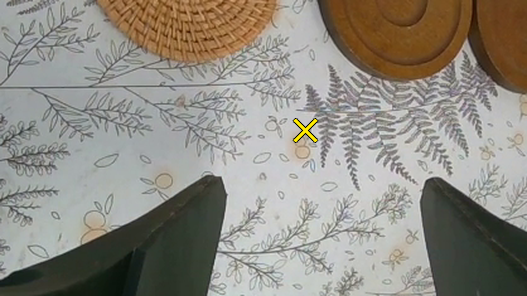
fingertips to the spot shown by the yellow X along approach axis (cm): 10
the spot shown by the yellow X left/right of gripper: left
